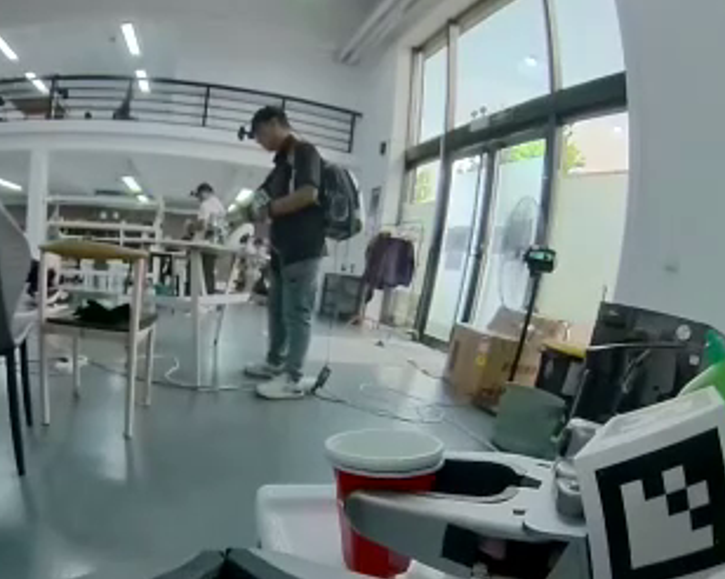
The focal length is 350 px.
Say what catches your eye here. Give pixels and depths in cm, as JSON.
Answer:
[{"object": "red cup", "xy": [361, 474], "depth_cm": 19.4}]

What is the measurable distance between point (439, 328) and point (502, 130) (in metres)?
2.333

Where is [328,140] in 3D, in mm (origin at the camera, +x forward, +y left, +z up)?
(6286, 479, 2602)

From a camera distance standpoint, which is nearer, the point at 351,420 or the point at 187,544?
the point at 187,544

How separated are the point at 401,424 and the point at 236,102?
5743 millimetres

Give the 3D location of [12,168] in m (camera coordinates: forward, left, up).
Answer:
(4.200, 5.626, 2.545)

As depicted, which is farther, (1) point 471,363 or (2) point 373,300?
(2) point 373,300

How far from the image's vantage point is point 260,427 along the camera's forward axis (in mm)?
1405

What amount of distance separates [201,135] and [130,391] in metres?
5.323

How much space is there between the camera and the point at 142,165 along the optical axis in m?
5.239

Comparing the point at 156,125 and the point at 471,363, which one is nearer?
the point at 471,363

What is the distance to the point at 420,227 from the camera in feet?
17.321

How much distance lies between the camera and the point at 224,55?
542.8cm

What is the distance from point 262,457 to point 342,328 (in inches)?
145.02

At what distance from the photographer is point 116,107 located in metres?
4.802

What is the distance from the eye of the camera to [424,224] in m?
5.185

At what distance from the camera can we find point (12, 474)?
0.589m

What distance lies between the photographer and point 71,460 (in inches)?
30.12
